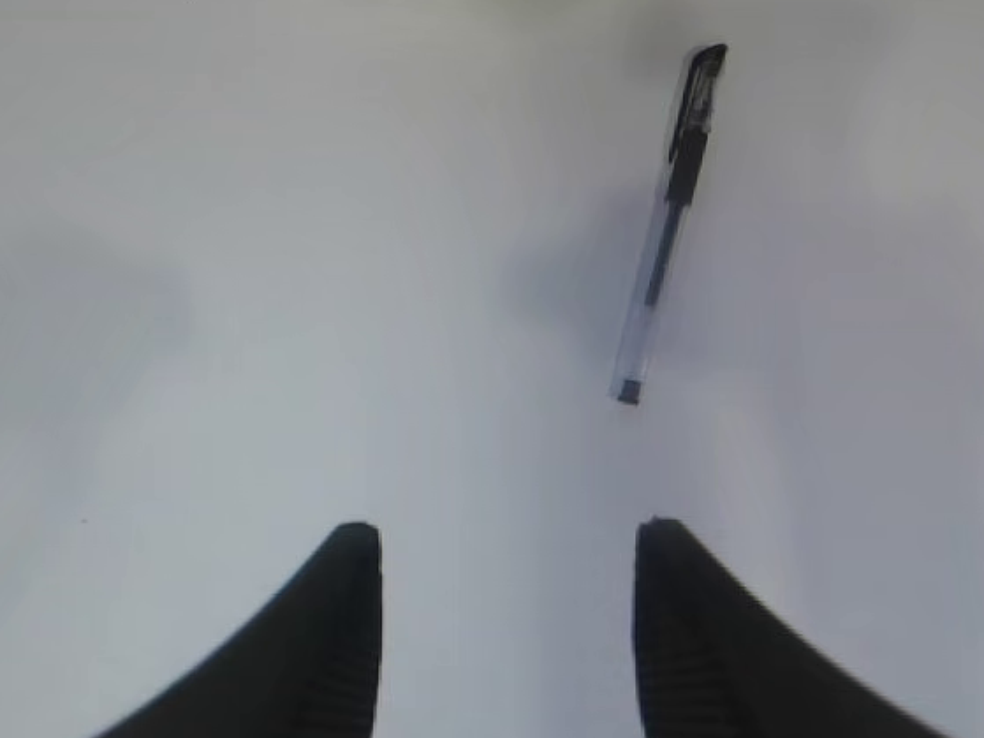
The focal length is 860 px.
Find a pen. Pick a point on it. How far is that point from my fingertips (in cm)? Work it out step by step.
Where the fingertips would meet: pixel (509, 584), depth ~ 12.0 cm
Pen: pixel (706, 62), depth ~ 35.0 cm
Forward = object depth - fingertip depth = 35.0 - 12.0 = 23.0 cm
Right of the fingertips ~ 8.4 cm
Down from the fingertips ~ -15.0 cm
Straight-line distance = sqrt(forward**2 + right**2 + down**2) = sqrt(23.0**2 + 8.4**2 + (-15.0)**2) = 28.7 cm
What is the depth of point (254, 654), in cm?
8.4
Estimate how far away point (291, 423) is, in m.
0.32
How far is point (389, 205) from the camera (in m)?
0.34
